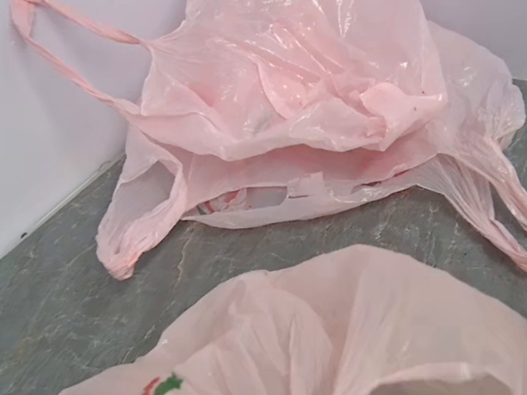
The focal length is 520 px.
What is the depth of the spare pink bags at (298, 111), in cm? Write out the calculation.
Physical size ~ 36.9 cm
Edges: (120, 177), (479, 45)
Size in the image = sqrt((479 - 120)**2 + (177 - 45)**2) = 382 px
Distance from the camera = focal length * physical size / size in the image = 520 * 36.9 / 382 = 50.2 cm
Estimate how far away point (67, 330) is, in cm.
42.7
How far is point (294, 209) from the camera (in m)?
0.448
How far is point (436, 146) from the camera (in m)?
0.450
